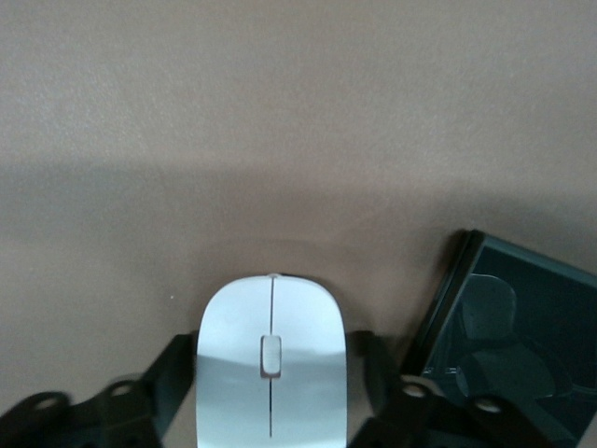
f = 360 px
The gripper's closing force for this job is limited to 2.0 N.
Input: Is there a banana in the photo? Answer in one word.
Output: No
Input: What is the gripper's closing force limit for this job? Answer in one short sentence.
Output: The closing force limit is 2.0 N.
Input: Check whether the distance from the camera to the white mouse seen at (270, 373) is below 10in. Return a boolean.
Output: True
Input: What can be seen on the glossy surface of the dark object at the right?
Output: faint reflections
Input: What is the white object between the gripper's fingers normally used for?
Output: controlling a computer cursor
